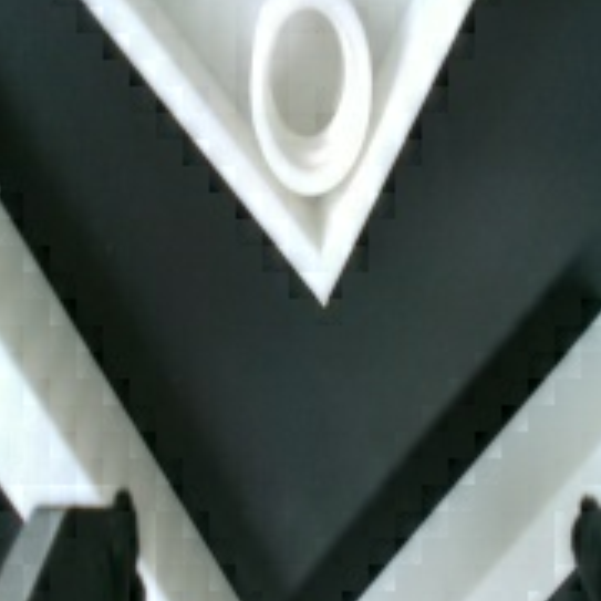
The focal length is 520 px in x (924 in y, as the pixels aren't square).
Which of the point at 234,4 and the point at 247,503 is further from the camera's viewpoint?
the point at 247,503

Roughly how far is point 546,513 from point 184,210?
5.19 inches

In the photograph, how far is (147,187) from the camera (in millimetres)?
163

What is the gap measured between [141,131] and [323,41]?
0.057 meters

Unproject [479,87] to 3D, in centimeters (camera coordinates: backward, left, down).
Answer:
(-16.2, -5.7, -3.8)

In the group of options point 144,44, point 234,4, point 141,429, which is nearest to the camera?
point 144,44

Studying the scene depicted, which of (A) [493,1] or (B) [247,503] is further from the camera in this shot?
(B) [247,503]

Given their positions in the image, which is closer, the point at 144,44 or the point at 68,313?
the point at 144,44

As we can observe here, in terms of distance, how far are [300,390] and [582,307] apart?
10.0 cm

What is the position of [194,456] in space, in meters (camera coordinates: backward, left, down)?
(-0.184, 0.037, 0.030)

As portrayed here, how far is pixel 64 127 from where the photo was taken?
15.8 centimetres

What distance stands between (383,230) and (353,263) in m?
0.012

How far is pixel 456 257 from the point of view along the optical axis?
17.4cm

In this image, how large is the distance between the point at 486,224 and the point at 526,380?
0.126 ft

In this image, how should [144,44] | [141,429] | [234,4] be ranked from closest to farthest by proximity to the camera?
[144,44]
[234,4]
[141,429]

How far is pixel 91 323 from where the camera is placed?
6.76 inches

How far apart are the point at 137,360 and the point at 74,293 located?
0.022 meters

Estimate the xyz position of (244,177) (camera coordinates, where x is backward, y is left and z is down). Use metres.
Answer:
(-0.130, 0.014, -0.017)

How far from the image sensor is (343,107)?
139mm

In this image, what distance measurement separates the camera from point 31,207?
0.533 feet

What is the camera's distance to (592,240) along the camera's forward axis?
17.6 centimetres

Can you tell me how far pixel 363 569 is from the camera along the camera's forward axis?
199 millimetres

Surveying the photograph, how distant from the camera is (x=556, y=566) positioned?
180 mm
